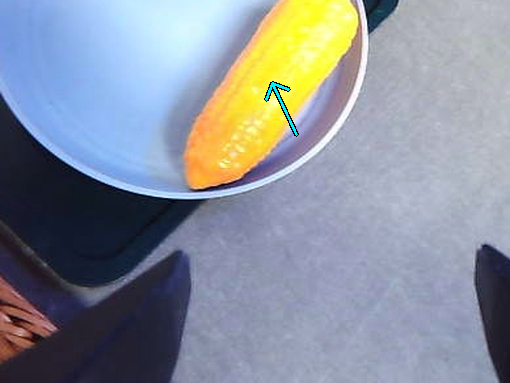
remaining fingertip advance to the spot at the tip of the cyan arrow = 19.2 centimetres
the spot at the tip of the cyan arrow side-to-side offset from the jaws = 3.4 centimetres left
